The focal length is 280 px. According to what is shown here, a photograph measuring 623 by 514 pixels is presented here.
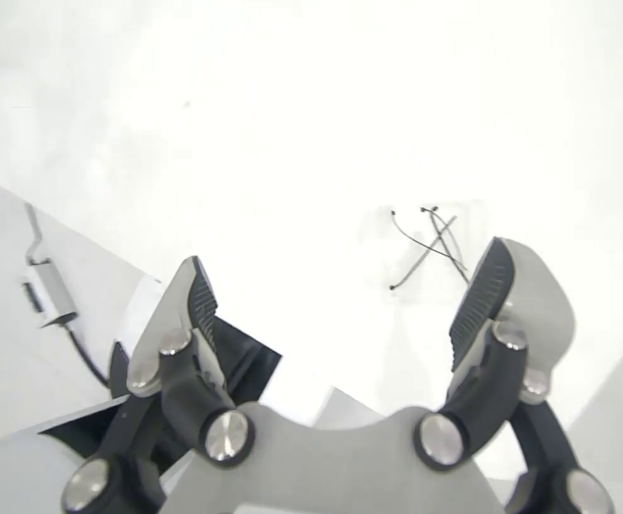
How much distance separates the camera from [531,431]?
7.2 centimetres

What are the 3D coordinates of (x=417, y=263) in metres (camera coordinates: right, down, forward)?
(0.113, 0.005, 0.287)

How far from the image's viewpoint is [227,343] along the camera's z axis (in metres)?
0.809

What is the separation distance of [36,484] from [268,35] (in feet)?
1.944

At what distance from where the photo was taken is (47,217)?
1.345 m

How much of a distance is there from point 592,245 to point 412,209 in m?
0.168

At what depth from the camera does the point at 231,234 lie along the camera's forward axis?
0.342 metres

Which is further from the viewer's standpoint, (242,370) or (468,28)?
(242,370)

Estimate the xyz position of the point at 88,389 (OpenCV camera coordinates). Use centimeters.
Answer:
(-99.8, 59.1, 142.2)

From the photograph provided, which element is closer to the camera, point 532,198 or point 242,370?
point 532,198

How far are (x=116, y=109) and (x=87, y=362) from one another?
1446 mm

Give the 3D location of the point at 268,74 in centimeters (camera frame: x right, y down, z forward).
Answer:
(-4.6, -20.2, 30.0)

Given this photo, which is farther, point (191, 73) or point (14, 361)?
point (14, 361)

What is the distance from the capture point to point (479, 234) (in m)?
0.265

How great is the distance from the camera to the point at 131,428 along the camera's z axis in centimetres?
8.0

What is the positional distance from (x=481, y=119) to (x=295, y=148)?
0.628ft

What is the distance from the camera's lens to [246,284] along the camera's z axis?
0.345 m

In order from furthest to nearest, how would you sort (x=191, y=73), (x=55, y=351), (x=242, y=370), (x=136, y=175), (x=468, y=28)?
(x=55, y=351) > (x=242, y=370) > (x=136, y=175) > (x=191, y=73) > (x=468, y=28)

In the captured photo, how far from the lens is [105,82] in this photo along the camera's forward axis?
35.7cm

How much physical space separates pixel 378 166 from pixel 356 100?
7.2 cm

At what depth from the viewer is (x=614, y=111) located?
0.712 ft

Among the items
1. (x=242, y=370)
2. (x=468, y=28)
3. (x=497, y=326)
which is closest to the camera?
(x=497, y=326)

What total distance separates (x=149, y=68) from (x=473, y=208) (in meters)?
0.403
